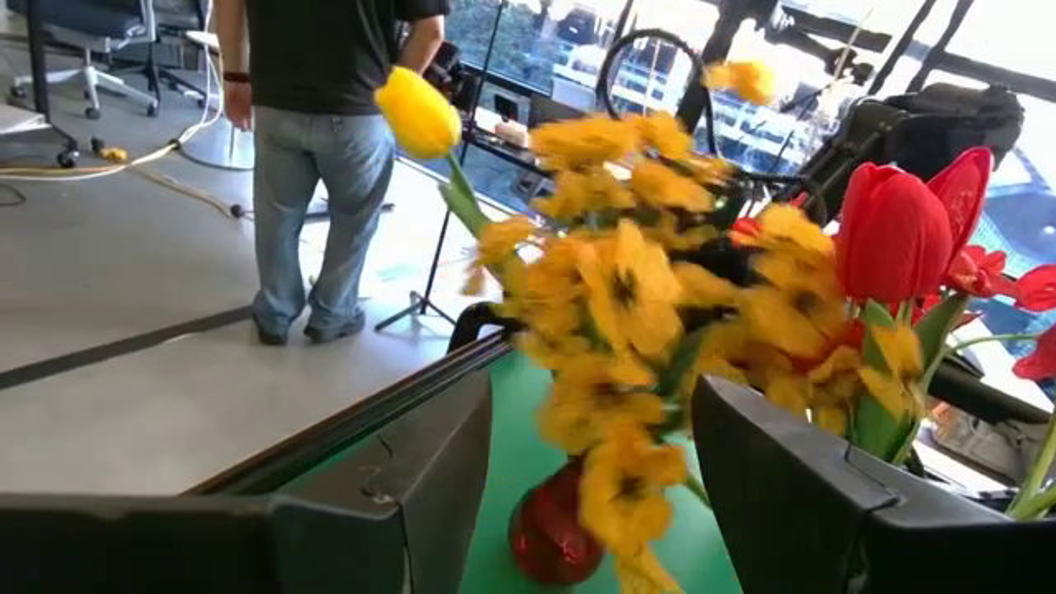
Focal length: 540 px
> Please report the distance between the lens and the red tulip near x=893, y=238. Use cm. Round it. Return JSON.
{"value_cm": 16}
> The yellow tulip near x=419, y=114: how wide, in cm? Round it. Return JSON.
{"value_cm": 3}
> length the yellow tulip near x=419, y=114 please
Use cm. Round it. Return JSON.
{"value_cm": 4}
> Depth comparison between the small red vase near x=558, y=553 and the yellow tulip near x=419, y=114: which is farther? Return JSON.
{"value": "small red vase"}
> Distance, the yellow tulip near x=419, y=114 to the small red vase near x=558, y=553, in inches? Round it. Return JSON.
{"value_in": 11}
